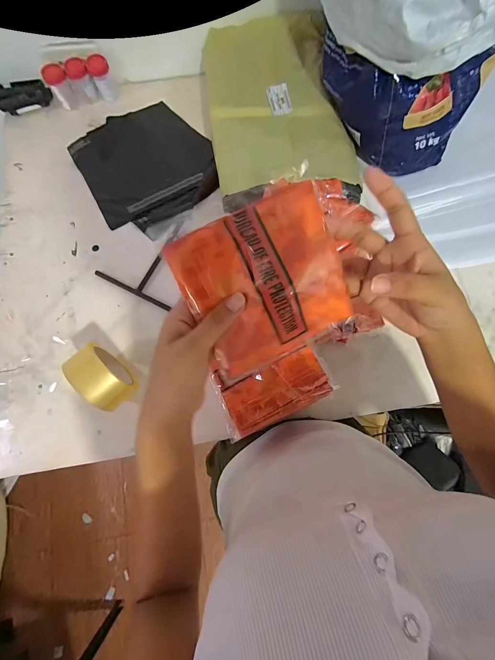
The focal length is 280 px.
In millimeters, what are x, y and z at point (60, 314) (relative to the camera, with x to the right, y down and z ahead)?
(-343, -28, 515)

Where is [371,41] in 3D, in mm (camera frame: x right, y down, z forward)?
(178, -413, 404)

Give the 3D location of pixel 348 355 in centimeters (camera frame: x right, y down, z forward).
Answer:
(17.6, 4.4, 48.9)

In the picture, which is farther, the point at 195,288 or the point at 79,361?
the point at 79,361

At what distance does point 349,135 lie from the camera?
1.839ft

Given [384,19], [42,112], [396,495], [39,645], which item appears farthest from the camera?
[39,645]

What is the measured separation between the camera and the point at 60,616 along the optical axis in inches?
43.63

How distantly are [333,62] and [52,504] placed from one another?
5.634 ft

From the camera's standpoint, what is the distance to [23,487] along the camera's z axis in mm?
1184

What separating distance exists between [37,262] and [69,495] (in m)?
1.155

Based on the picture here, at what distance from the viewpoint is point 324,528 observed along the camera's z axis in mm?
191

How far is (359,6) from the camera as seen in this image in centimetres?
38.0

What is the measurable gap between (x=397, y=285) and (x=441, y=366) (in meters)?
0.129

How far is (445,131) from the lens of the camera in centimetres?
50.4

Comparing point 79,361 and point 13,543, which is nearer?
point 79,361

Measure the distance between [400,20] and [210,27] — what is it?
0.412 meters

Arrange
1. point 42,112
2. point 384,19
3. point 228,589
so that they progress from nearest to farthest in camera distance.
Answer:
point 228,589
point 384,19
point 42,112

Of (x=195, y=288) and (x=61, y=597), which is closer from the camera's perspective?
(x=195, y=288)

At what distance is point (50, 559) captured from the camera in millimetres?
1158

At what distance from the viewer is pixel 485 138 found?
32.25 inches

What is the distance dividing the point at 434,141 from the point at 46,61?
786 mm

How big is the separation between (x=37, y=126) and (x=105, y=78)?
183mm

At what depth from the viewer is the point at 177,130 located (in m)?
0.610
